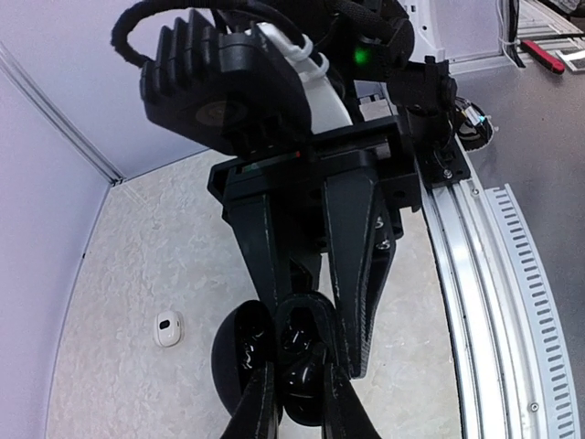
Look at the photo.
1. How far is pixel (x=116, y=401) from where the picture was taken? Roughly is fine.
Approximately 40 cm.
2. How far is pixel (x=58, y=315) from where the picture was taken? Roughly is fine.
Approximately 57 cm.
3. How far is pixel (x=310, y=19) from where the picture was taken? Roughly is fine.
Approximately 15 cm.
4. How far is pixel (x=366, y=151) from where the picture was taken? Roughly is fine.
Approximately 12 cm.
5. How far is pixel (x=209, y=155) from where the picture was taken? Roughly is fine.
Approximately 65 cm.
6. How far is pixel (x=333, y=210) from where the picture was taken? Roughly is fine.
Approximately 12 cm.
